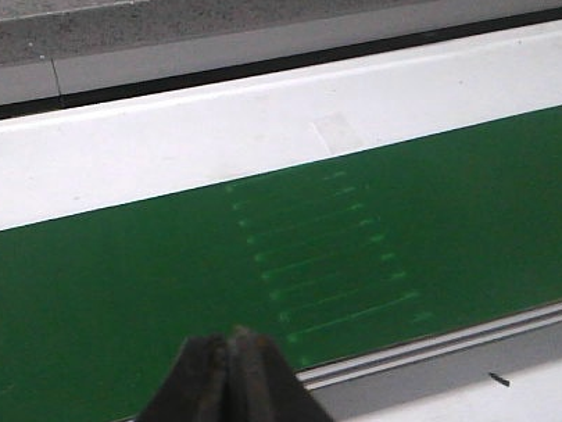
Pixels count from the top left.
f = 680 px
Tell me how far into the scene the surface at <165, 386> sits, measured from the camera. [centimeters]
Depth: 9.7 centimeters.

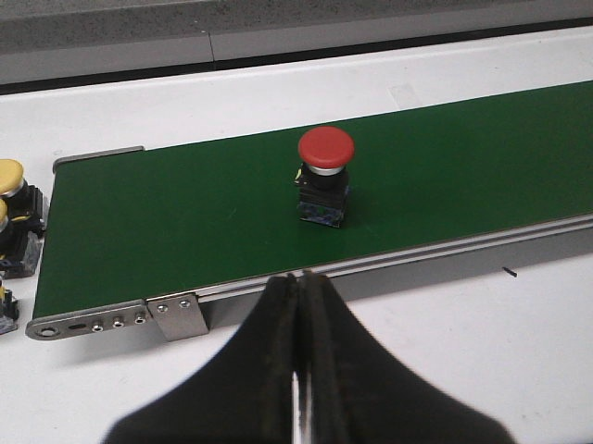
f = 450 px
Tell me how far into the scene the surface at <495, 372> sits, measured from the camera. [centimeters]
Depth: 35.0 centimeters.

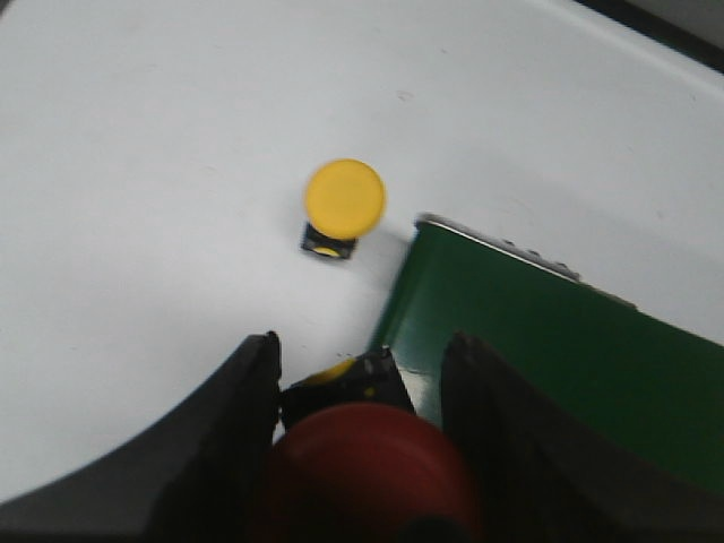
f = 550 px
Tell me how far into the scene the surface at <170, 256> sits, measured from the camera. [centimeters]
Depth: 30.9 centimeters.

